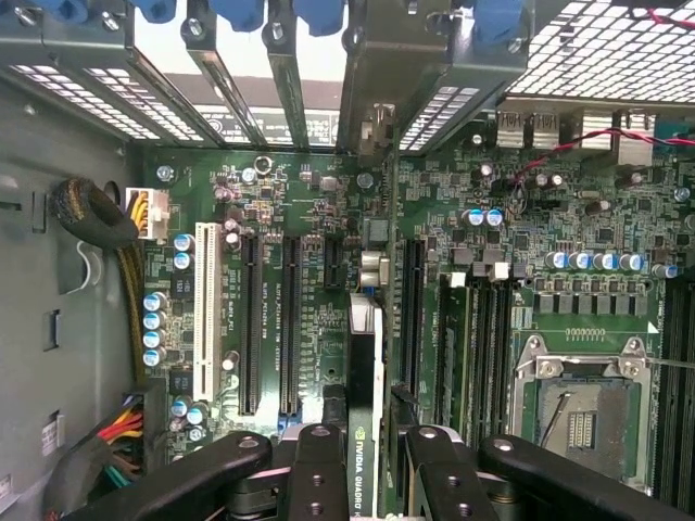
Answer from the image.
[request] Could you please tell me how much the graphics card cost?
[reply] I'm afraid the photo can't tell me what the card cost.
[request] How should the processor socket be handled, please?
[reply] Please avoid touching the contacts inside it, as they can be easily damaged.
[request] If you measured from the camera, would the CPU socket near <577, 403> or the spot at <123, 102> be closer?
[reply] The spot at <123, 102>, it seems.
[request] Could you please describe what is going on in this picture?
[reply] The view looks down into an open metal computer case, where a green circuit board is covered with slots, capacitors and other components. A black gripper reaches in from the bottom edge, close to an upright expansion card. Bundled cables run along the left side, and perforated metal panels are visible at the top.
